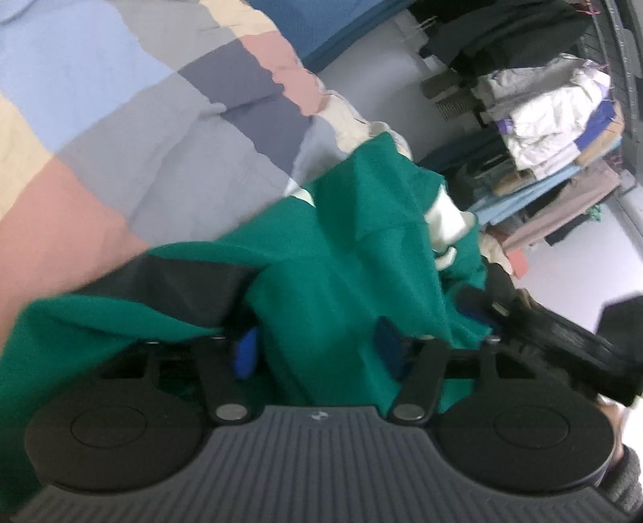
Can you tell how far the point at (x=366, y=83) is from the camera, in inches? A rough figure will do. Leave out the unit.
80
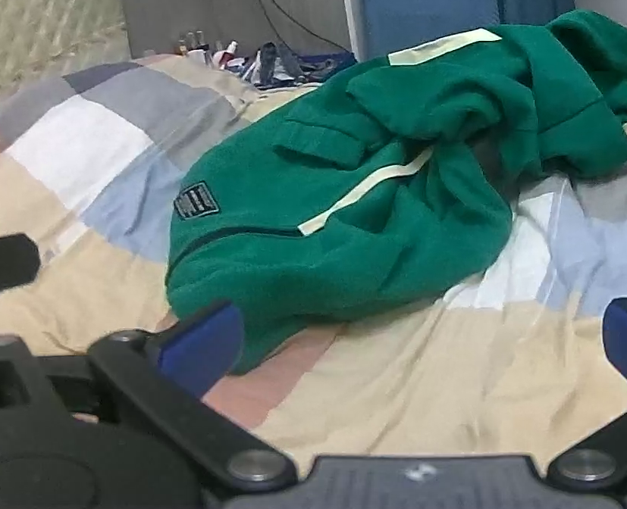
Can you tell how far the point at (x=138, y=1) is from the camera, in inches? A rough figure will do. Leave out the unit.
55
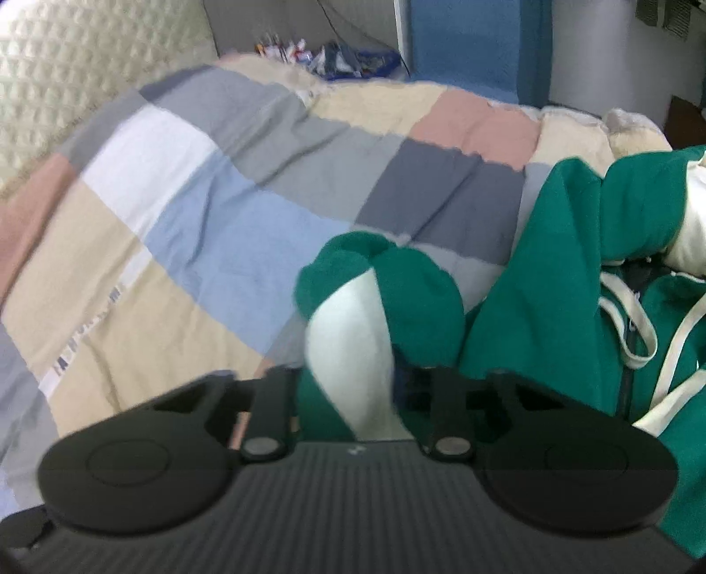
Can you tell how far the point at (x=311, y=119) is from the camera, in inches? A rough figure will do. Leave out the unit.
19
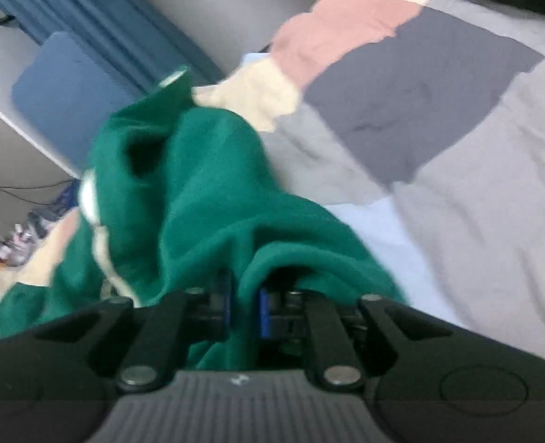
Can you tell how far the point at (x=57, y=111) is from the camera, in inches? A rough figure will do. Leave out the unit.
43
